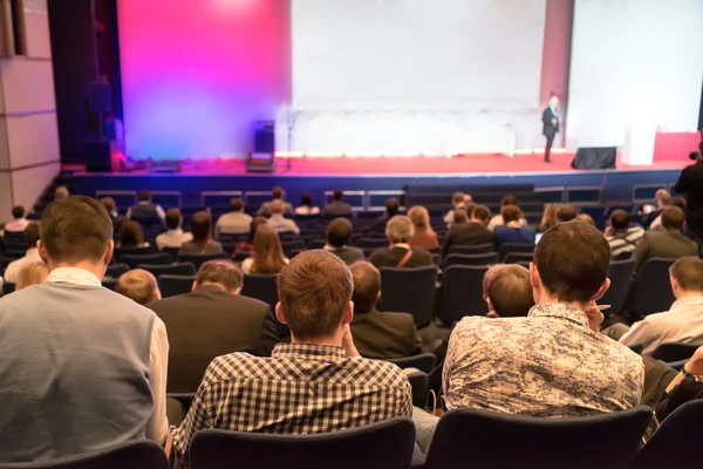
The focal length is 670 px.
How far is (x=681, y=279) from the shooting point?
3699 mm

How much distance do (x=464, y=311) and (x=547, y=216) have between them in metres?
2.30

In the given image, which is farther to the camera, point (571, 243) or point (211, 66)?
point (211, 66)

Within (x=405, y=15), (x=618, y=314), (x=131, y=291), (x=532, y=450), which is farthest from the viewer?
(x=405, y=15)

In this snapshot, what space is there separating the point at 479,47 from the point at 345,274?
1344 centimetres

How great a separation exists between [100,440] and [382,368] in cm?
88

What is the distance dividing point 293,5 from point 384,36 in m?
2.01

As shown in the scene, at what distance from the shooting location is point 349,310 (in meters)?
1.99

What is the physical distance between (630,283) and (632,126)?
9.44 meters

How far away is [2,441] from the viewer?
1.97 meters

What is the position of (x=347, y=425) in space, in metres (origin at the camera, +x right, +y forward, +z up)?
(-0.01, 1.87, -0.53)

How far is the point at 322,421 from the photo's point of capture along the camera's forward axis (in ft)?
6.07

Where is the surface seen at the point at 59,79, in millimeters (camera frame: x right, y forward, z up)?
(-5603, 12820, 2976)

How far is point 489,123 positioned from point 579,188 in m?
2.88

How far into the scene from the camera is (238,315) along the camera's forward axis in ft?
10.4

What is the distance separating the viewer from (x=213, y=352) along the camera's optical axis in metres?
3.06

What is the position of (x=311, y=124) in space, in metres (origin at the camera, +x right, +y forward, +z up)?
(-0.87, 14.45, 2.37)

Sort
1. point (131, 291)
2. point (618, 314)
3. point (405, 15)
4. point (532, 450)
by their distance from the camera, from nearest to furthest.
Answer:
point (532, 450) → point (131, 291) → point (618, 314) → point (405, 15)

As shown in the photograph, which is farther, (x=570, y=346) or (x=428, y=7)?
(x=428, y=7)

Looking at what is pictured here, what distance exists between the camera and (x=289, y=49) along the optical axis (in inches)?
558

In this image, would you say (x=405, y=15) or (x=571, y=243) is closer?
(x=571, y=243)

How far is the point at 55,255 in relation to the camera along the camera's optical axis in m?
2.15

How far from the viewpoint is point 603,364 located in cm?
196
